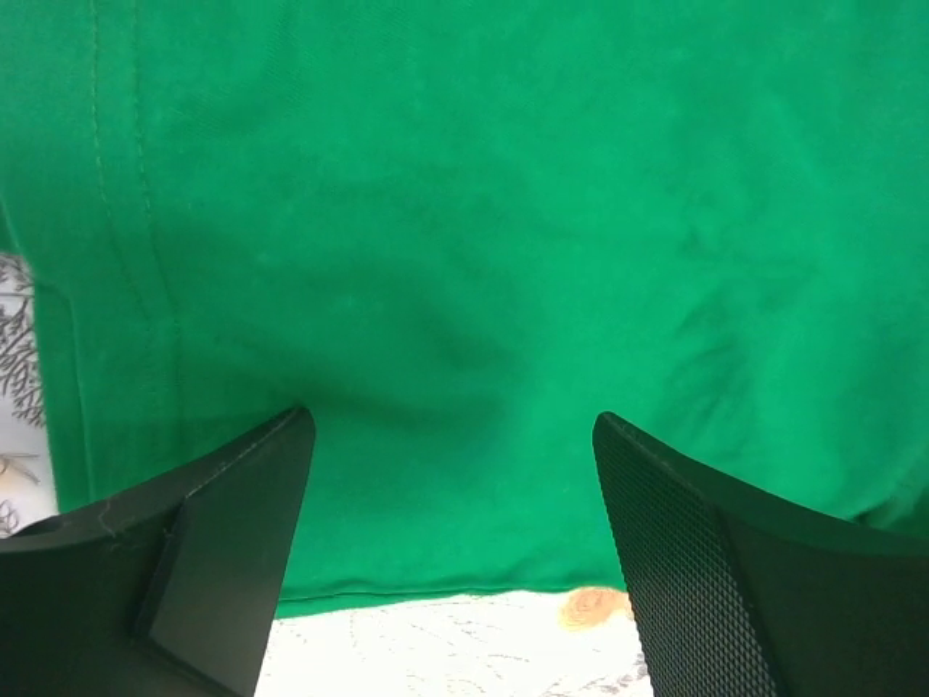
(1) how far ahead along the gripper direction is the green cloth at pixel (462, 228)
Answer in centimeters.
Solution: Roughly 3.2 cm ahead of the tips.
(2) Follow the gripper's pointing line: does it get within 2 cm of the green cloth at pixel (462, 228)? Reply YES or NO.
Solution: NO
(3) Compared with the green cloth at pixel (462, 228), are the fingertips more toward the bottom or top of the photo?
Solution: The fingertips are nearer the bottom of the photo than the green cloth at pixel (462, 228).
